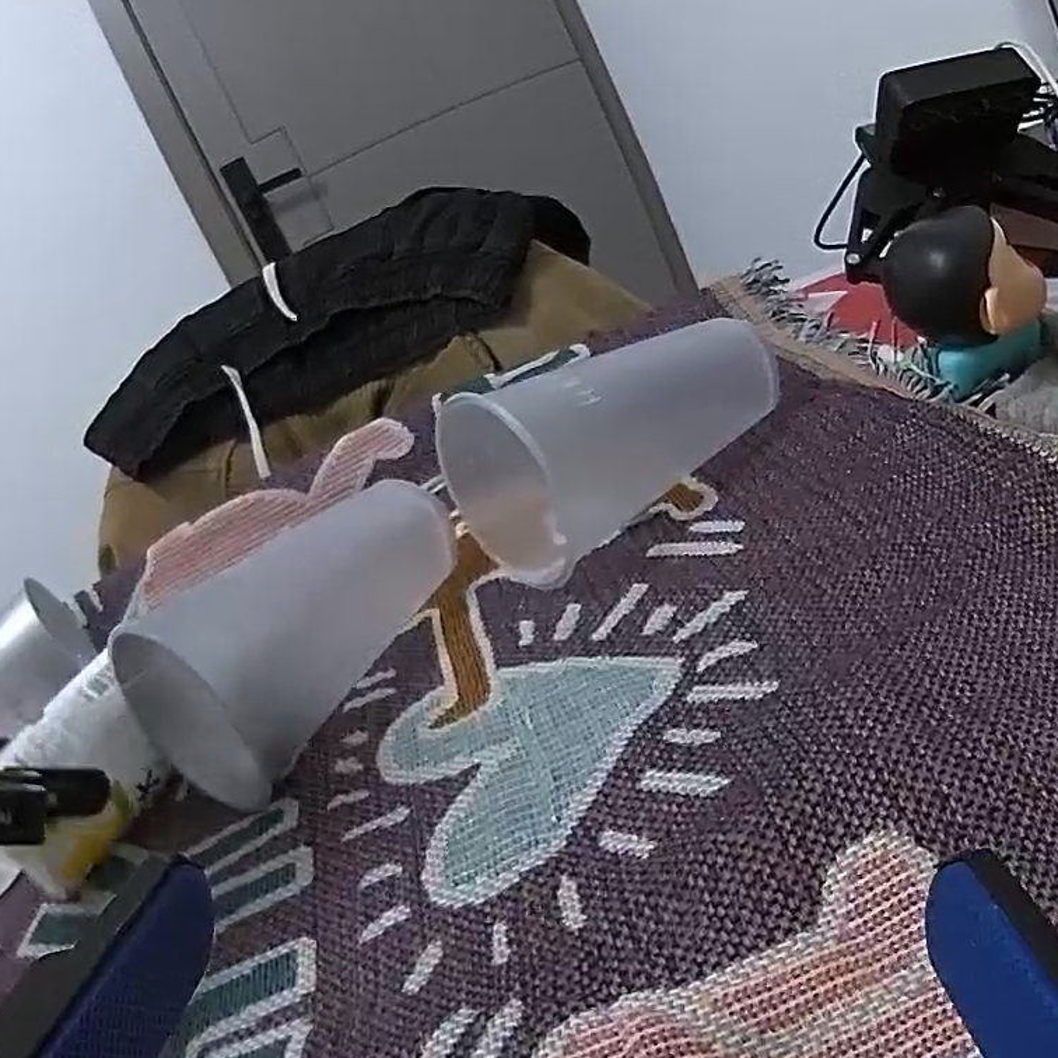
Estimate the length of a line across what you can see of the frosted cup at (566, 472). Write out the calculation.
Physical size ≈ 15.6 cm
Opposite edges: (454, 506), (771, 410)
Size in the image = sqrt((771 - 454)^2 + (506 - 410)^2) = 331 px
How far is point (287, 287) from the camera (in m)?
0.73
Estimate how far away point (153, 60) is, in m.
1.31
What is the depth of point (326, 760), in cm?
32.3
